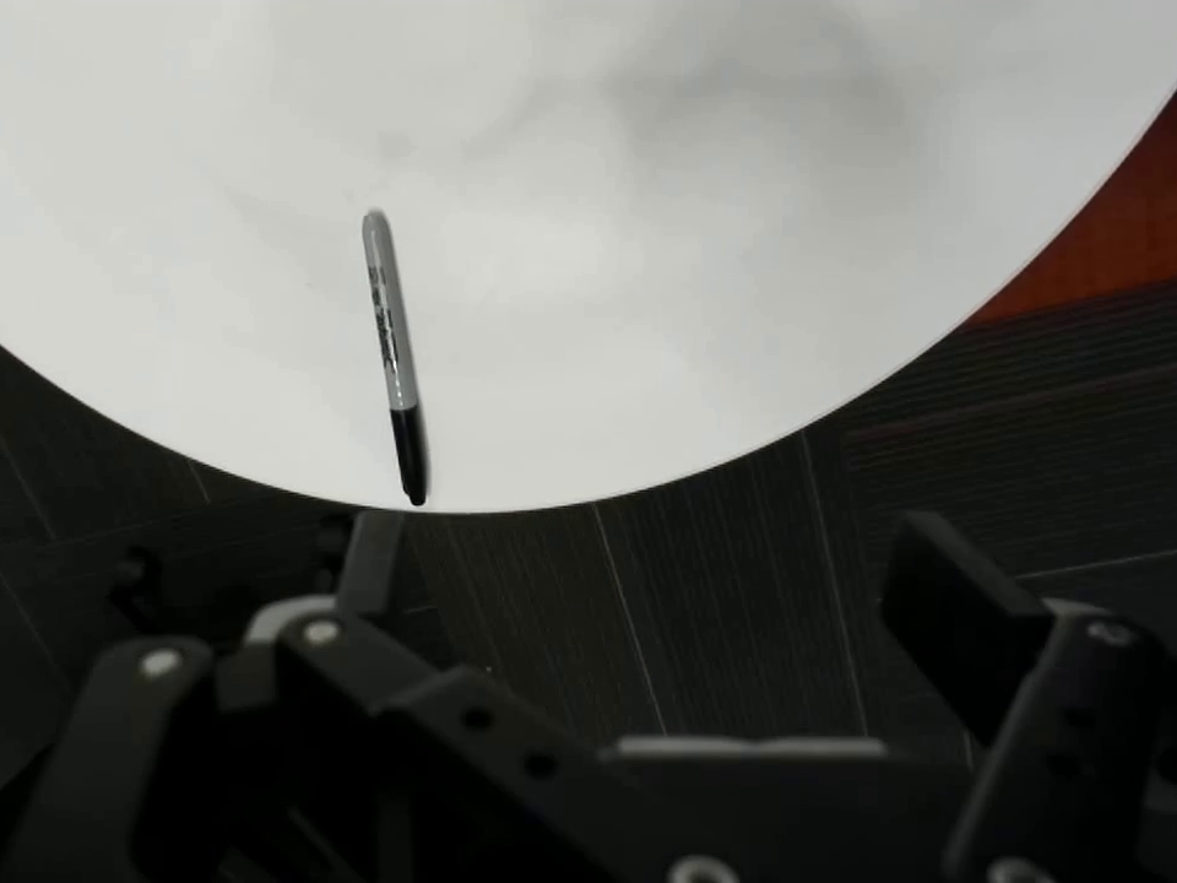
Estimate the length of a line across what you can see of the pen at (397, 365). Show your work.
Actual size ≈ 13.8 cm
Edges: (373, 210), (420, 504)
Size in the image = √((420 − 373)² + (504 − 210)²) = 298 px
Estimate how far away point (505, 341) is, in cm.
39.2
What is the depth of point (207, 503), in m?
1.355
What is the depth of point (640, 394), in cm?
39.2
